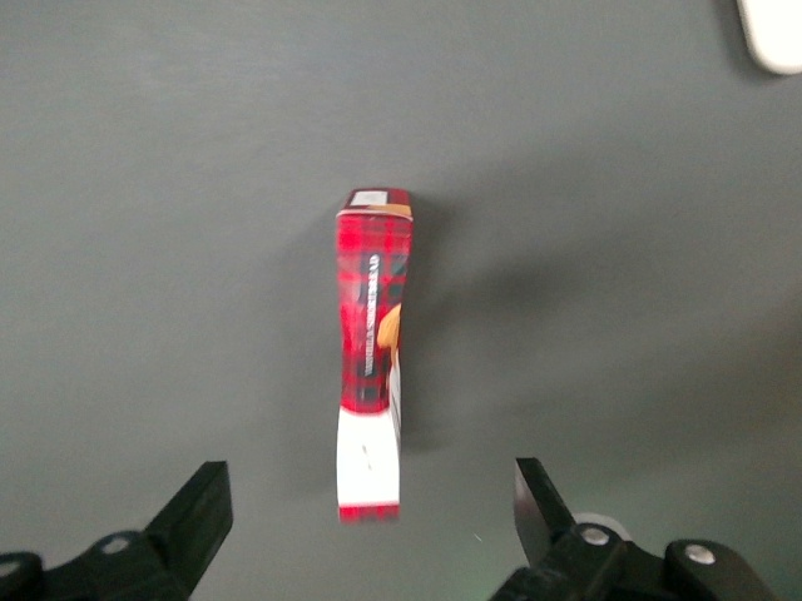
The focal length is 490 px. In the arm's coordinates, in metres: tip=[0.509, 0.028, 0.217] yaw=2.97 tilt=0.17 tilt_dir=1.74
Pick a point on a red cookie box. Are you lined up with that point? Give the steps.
Red cookie box: pixel (371, 407)
Where the gripper would land: (369, 334)
Gap right in the image ≈ 0.000 m
Gap up in the image ≈ -0.050 m
Image right, in the arm's axes = (cos(yaw), sin(yaw)) = (cos(2.97), sin(2.97)) = (-0.985, 0.171)
Image up, in the arm's axes = (-sin(yaw), cos(yaw)) = (-0.171, -0.985)
Move = gap right × image right + gap up × image up = 0.000 × (-0.985, 0.171) + (-0.050) × (-0.171, -0.985) = (0.009, 0.049) m
New position = tip + move = (0.509, 0.028) + (0.009, 0.049) = (0.518, 0.077) m
Length of the move = √(0.009² + 0.049²) = 0.050 m
Lined up (within 0.02 m)? 0.050 ≥ 0.02, so no
